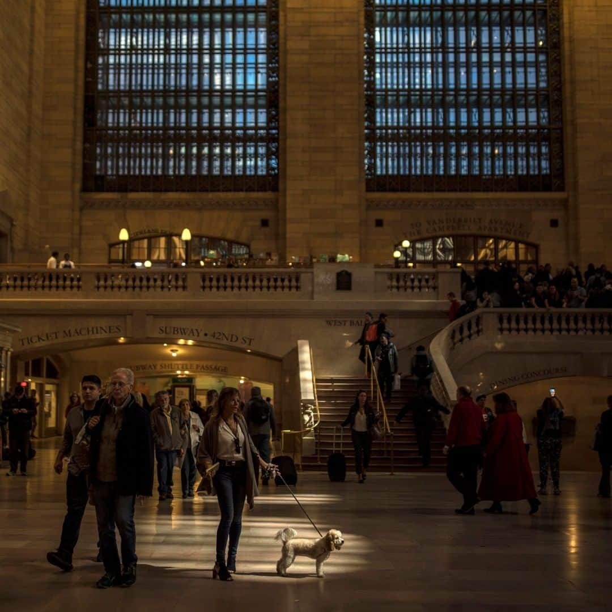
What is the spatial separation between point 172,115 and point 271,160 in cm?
359

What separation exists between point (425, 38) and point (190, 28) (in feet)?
25.6

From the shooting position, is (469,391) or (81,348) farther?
(81,348)

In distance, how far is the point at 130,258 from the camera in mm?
30641

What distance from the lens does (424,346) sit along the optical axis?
74.5 feet

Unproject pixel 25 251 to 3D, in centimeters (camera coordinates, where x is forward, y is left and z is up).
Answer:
(2877, 839, 162)

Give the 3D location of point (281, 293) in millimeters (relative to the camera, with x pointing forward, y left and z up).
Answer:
(23672, 594, 300)

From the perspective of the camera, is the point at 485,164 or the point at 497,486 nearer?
the point at 497,486

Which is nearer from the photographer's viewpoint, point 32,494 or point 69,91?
point 32,494

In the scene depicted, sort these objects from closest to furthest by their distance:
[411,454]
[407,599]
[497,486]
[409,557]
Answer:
[407,599]
[409,557]
[497,486]
[411,454]

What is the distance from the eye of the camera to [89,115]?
3150 cm

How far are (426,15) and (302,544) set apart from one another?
2737 centimetres

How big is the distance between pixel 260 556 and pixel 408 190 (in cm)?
2390

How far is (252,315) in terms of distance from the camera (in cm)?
2352

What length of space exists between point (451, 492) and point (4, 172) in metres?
18.8

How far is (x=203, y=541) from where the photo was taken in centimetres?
892

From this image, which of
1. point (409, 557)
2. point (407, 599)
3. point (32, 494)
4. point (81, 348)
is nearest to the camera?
point (407, 599)

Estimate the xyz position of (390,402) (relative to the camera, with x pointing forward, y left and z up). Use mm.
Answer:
(19984, -1751, -1999)

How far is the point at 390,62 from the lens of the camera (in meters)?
31.7

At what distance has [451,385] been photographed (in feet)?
61.1

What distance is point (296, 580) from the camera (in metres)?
7.06

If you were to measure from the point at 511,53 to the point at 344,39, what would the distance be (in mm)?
5605

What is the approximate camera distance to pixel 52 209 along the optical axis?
30.5 metres
